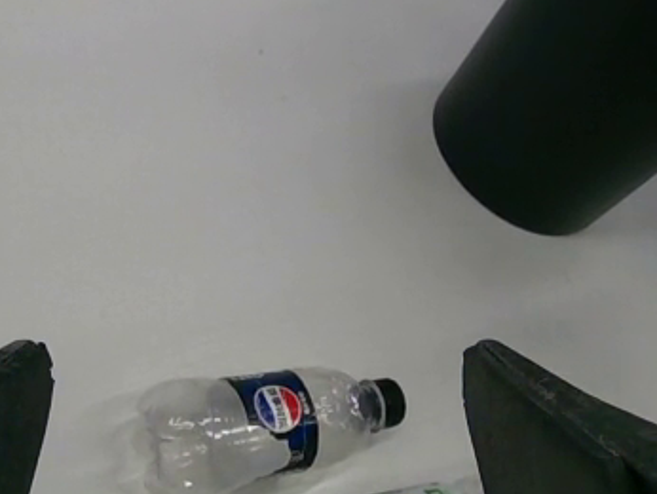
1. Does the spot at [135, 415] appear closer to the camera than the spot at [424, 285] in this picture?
Yes.
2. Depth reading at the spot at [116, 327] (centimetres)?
42.7 centimetres or so.
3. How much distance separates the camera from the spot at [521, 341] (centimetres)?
That's 55.3 centimetres.
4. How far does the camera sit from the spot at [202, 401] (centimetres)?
The camera is 36.9 centimetres from the spot at [202, 401].
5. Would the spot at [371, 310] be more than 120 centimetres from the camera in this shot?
No.
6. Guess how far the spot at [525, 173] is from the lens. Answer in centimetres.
58.2 centimetres from the camera.
